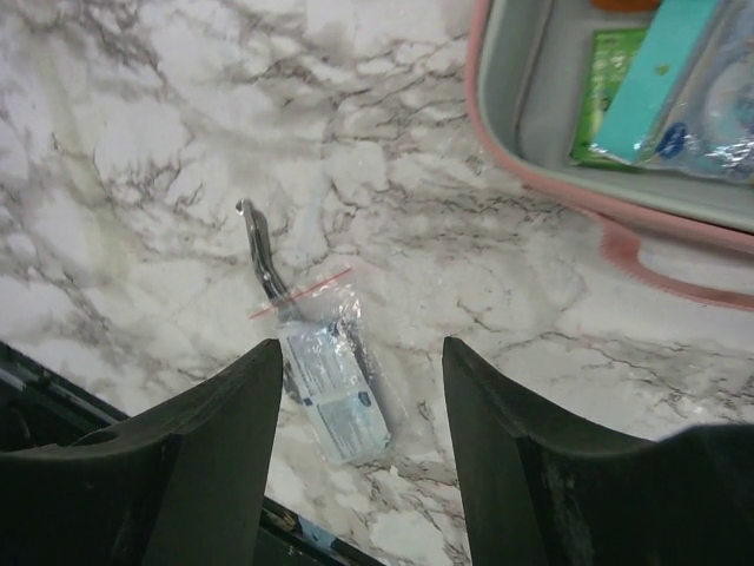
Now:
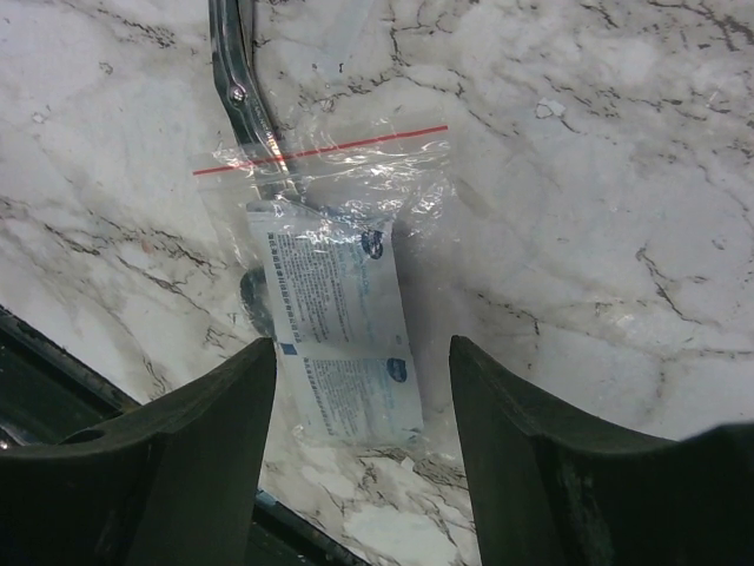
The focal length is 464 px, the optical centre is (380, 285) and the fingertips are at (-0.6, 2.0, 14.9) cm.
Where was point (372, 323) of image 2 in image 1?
[344, 373]
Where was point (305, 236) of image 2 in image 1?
[303, 334]
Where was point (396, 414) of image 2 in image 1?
[372, 430]
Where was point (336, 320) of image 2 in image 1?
[326, 376]
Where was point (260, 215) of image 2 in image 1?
[282, 330]
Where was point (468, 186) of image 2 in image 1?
[373, 293]
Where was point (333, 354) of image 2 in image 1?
[330, 398]
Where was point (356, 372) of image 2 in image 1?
[344, 406]
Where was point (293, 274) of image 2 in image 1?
[301, 355]
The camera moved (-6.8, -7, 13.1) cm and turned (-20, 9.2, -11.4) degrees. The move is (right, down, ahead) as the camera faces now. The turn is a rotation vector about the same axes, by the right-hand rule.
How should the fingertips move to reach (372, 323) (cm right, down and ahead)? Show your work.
Match in image 1: (344, 373)
Lens distortion: small
With the camera's turn undone = (344, 373) rotated by (20, -9.2, 11.4) degrees = (266, 193)
Shift in y = 193 − 323 = -130 px
Pixels from centre = 193 − 285 = -92 px
Depth = (focal length × move down − pixels from centre × move ahead) / shift = (464 × (-7) − (-92) × 13.1) / (-130) = (-3248 − (-1205.2)) / (-130) = -2042.8 / (-130) = 15.7 cm
Right of the camera = (x − centre x) × depth / focal length = (372 − 380) × 15.7 / 464 = -0.3 cm
Down from the camera = (y − centre y) × depth / focal length = (323 − 285) × 15.7 / 464 = 1.3 cm
Offset = (right, down, depth) − fingertips = (-0.3, 1.3, 15.7) − (-0.6, 2.0, 14.9) = (0.3, -0.7, 0.8) cm
Between the fingers? maybe
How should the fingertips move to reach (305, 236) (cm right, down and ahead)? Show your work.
Match in image 1: (303, 334)
Lens distortion: small
With the camera's turn undone = (303, 334) rotated by (20, -9.2, 11.4) degrees = (228, 143)
Shift in y = 143 − 236 = -93 px
Pixels from centre = 143 − 285 = -142 px
Depth = (focal length × move down − pixels from centre × move ahead) / shift = (464 × (-7) − (-142) × 13.1) / (-93) = (-3248 − (-1860.2)) / (-93) = -1387.8 / (-93) = 14.9 cm
Right of the camera = (x − centre x) × depth / focal length = (305 − 380) × 14.9 / 464 = -2.4 cm
Down from the camera = (y − centre y) × depth / focal length = (236 − 285) × 14.9 / 464 = -1.6 cm
Offset = (right, down, depth) − fingertips = (-2.4, -1.6, 14.9) − (-0.6, 2.0, 14.9) = (-1.8, -3.6, 0.0) cm
Between the fingers? no
